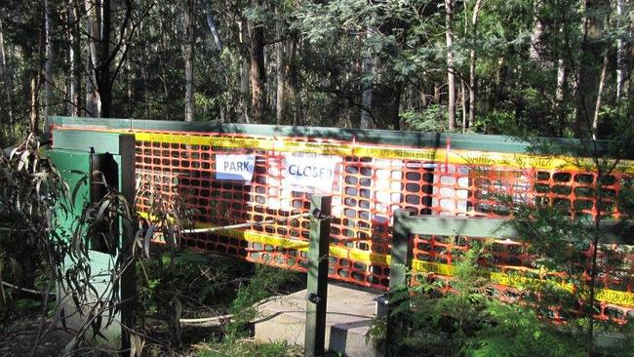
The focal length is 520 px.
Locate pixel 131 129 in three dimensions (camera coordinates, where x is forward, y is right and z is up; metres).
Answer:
(6.34, -2.25, 0.60)

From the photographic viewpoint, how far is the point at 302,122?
2269cm

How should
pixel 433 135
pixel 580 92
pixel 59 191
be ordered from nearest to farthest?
pixel 580 92 < pixel 59 191 < pixel 433 135

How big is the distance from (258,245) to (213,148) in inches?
46.9

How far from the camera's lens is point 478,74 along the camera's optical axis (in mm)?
10039

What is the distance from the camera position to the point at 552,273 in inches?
108

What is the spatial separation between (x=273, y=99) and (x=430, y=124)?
24044 millimetres

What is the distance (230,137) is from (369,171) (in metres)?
1.66

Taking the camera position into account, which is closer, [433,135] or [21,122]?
[433,135]

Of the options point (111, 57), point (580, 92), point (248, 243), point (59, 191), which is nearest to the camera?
point (580, 92)

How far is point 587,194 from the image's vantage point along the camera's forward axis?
268 cm

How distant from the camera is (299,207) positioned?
195 inches

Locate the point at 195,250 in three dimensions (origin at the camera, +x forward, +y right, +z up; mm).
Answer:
(5633, -1305, -770)

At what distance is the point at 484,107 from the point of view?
11.1 metres

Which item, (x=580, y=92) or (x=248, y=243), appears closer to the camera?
(x=580, y=92)

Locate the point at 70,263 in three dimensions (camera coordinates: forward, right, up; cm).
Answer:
(420, -197, -68)

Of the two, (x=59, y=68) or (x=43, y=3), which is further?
(x=59, y=68)

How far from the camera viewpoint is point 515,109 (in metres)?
10.4

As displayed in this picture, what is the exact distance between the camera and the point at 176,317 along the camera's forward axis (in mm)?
3373

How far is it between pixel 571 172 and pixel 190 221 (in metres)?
3.21

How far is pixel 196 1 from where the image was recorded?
27.4 metres

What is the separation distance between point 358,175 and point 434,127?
7318 mm

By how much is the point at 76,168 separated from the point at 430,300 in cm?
264
